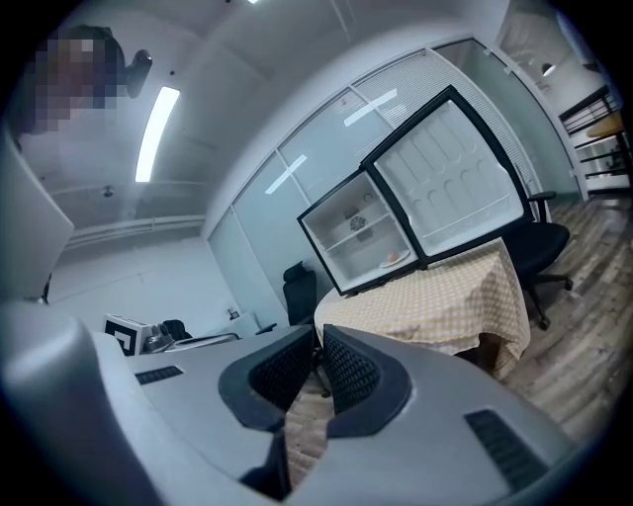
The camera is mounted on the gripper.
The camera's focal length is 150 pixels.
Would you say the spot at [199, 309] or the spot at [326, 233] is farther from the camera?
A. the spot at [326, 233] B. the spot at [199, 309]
B
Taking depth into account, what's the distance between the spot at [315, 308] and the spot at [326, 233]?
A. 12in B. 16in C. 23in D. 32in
D
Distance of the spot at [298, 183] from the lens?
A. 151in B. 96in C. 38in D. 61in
D
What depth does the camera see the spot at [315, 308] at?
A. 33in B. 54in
B
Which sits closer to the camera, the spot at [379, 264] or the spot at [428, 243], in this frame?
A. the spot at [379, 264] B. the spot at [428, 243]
B
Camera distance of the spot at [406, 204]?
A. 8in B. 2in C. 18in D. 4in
C
